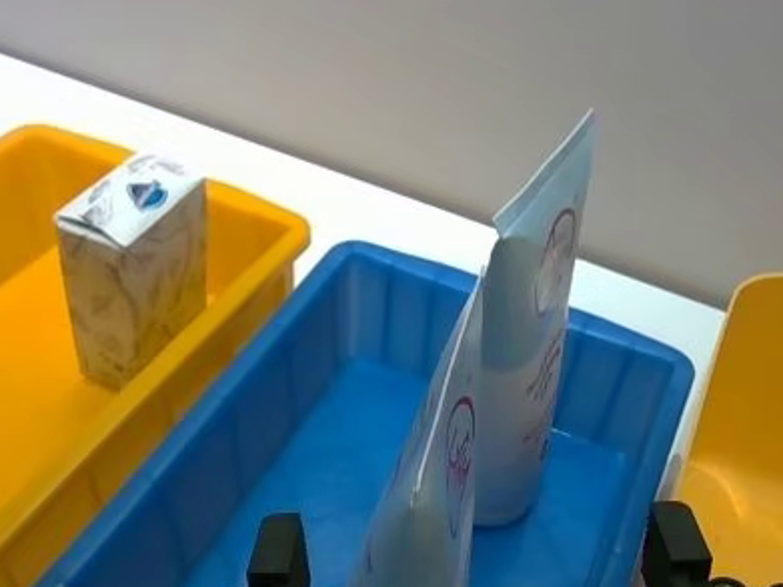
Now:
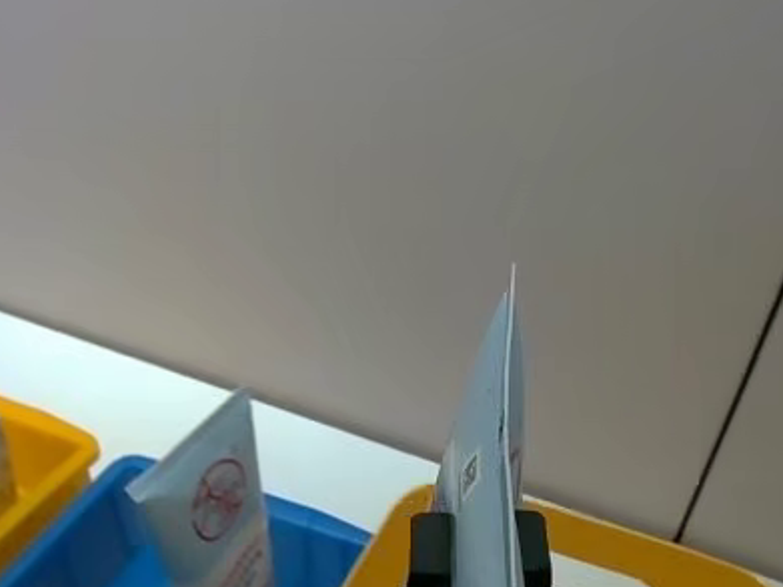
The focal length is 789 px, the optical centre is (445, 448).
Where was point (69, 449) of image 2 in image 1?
[273, 235]
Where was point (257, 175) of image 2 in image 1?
out of view
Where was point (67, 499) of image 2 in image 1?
[280, 292]
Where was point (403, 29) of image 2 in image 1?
out of view
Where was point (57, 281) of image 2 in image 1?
[210, 57]
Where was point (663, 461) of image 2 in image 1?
out of view
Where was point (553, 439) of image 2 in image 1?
out of view
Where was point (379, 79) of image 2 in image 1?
out of view
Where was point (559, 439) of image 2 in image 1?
out of view
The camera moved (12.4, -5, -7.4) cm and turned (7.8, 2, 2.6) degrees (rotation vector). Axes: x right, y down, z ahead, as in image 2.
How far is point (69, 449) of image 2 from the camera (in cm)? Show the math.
Match in image 1: (273, 235)
Lens distortion: small
Without the rotation = (273, 235) rotated by (-7.8, -2, -2.6) degrees = (242, 354)
Parallax in x = 242 - 69 = 173 px
Pixels from centre = 242 - 445 = -203 px
Depth = (focal length · move right - pixels from centre · move ahead) / parallax = (789 · 12.4 - (-203) · (-7.4)) / 173 = (9783.6 - 1502.2) / 173 = 8281.4 / 173 = 47.9 cm
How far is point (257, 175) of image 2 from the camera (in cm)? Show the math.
Match in image 1: out of view, so can't triangulate
Depth by eye ≈ 49.2 cm
